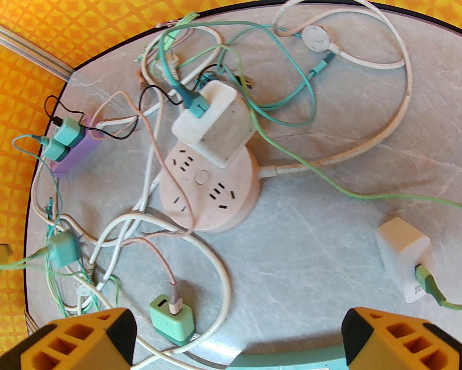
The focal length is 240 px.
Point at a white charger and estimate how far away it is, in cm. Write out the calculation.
Position in the image: (217, 135)
Opposite edges: (195, 150), (240, 96)
Apparent span = √((240 - 195)² + (150 - 96)²) = 70 px
Physical span ≈ 5.2 cm
Depth = focal length × physical span / apparent span = 240 × 5.2 / 70 = 17.8 cm
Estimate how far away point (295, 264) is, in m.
0.21
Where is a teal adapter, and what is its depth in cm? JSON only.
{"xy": [177, 328], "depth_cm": 19.9}
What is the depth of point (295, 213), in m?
0.22
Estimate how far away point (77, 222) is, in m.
0.34
